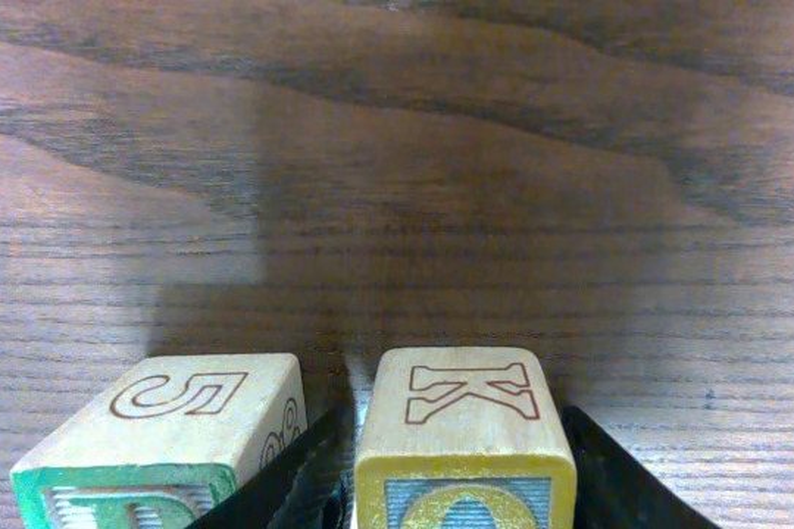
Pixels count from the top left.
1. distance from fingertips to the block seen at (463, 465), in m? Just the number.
0.032
